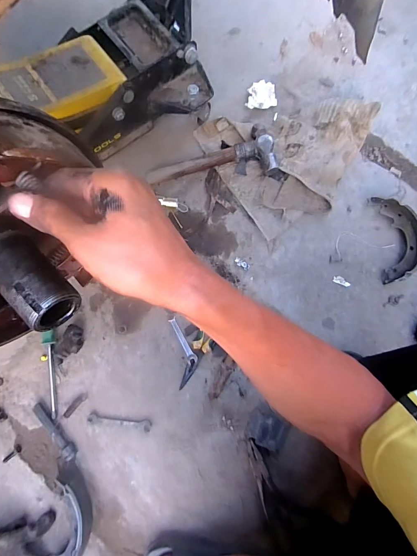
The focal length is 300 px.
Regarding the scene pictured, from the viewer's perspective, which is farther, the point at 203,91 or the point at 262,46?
the point at 262,46

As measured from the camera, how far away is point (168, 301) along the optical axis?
0.688 feet

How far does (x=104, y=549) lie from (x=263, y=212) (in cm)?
76.6

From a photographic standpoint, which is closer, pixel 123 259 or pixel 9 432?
pixel 123 259

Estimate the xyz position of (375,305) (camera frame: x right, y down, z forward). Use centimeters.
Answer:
(37.2, 6.2, 65.9)

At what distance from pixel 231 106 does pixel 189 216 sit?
1.019ft

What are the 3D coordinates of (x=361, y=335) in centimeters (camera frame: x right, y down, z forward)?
(33.5, 12.7, 64.9)

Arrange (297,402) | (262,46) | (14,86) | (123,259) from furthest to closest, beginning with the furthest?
(262,46)
(14,86)
(297,402)
(123,259)

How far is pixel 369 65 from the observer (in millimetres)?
789

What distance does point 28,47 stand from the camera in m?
0.751

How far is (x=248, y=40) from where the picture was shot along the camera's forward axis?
0.787 metres

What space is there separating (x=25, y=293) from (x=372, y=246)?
705 millimetres

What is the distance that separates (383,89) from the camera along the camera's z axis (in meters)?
0.773

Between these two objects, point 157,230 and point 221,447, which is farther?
point 221,447

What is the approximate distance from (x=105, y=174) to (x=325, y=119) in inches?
27.18

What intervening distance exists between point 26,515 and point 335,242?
2.824 ft

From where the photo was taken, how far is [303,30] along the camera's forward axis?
81.4 centimetres

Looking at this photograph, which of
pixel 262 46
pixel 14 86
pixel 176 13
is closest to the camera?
pixel 14 86

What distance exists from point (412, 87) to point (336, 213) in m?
0.425

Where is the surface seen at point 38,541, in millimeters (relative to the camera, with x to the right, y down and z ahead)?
(-328, 509, 573)

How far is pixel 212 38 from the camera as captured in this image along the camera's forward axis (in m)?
0.788

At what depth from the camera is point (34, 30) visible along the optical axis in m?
0.771

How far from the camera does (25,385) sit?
64.3 cm
